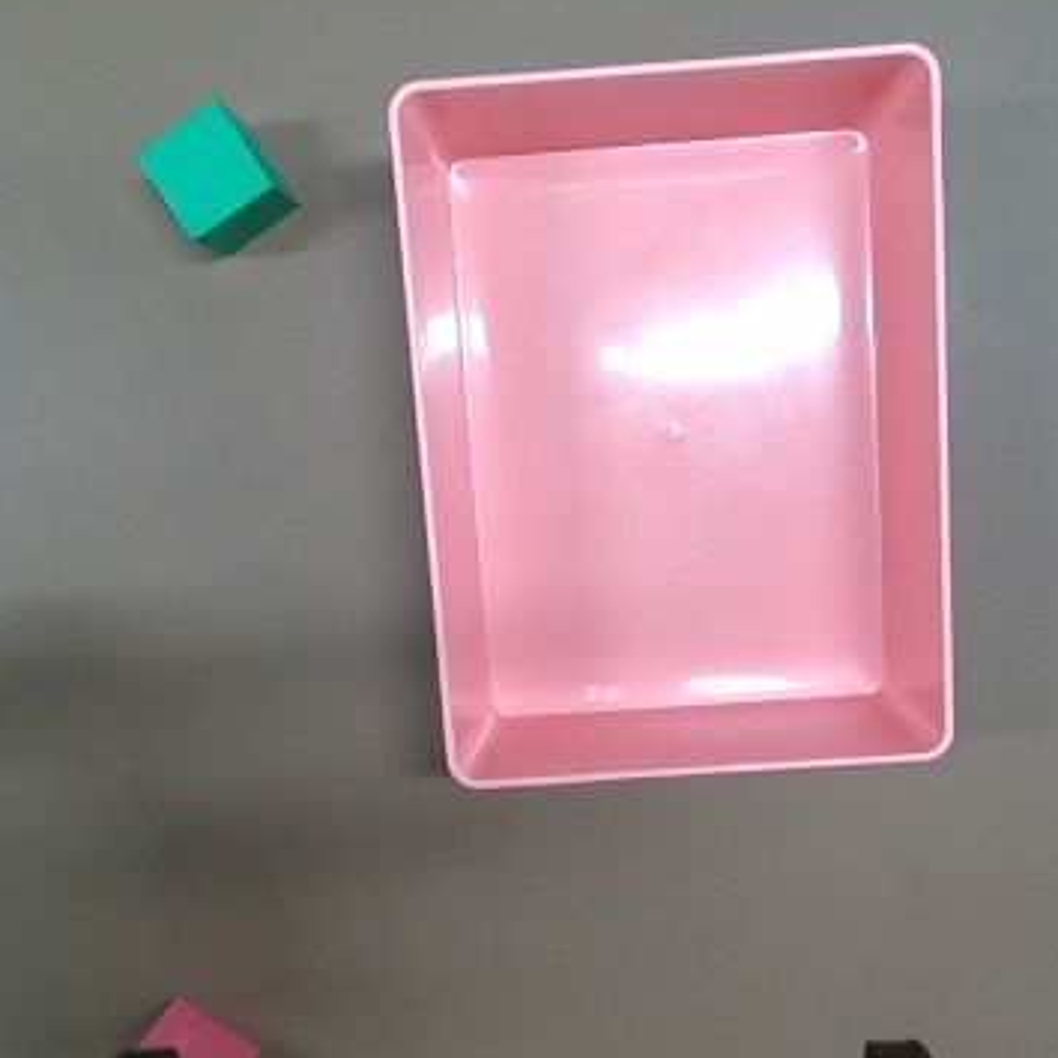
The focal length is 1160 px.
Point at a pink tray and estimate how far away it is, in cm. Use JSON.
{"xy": [670, 267], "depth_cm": 60.4}
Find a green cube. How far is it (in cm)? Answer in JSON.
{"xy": [225, 192], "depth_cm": 55.8}
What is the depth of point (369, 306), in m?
0.613
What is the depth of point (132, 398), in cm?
62.5
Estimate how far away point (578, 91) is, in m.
0.518
